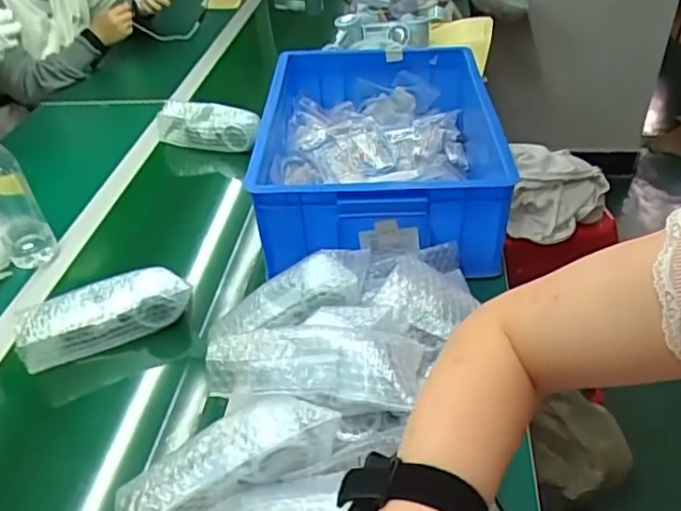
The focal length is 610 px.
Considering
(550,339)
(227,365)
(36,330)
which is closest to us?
(550,339)

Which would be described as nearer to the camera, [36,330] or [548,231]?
[36,330]

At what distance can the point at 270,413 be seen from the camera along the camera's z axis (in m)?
0.574

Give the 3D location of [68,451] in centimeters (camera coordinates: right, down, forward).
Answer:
(-36.9, 26.7, 85.4)

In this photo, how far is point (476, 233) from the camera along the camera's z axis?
789mm

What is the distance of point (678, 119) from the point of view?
2344 millimetres

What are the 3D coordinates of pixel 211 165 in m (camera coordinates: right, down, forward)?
(-0.247, -0.174, 1.190)

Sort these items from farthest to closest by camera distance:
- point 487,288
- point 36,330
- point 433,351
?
point 487,288 → point 36,330 → point 433,351

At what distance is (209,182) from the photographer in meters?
1.227

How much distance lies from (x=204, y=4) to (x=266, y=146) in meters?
1.021

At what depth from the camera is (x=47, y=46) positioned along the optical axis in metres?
1.534

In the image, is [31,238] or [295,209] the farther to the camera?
[31,238]

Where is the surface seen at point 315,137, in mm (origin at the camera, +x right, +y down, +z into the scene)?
(-39, -192, 988)

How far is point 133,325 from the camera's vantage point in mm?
797

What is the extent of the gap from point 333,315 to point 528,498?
263 mm

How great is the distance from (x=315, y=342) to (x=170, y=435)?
0.734 feet

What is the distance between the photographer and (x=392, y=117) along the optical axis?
1.081m

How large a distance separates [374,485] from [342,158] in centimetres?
67.4

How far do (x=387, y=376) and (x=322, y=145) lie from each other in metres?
0.510

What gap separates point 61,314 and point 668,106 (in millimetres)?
2497

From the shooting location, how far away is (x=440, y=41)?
135.3cm

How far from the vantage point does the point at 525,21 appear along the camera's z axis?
4.959ft

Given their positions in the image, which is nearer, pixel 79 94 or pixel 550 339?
pixel 550 339
